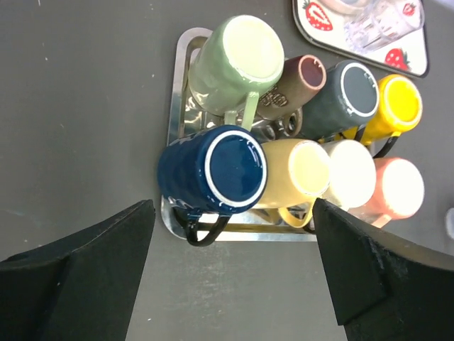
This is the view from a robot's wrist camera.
**Question:** To make space for a caption beside the pale yellow mug seen at (299, 163), away from the blue mug seen at (211, 170), should the image be padded on the left or right edge?
**Answer:** Right.

**Question:** If the pale yellow mug seen at (299, 163) and the blue mug seen at (211, 170) were swept leftward together in the camera's view, which of the pale yellow mug seen at (299, 163) or the blue mug seen at (211, 170) would be at the back, liable to be bumped from behind?
**Answer:** The pale yellow mug.

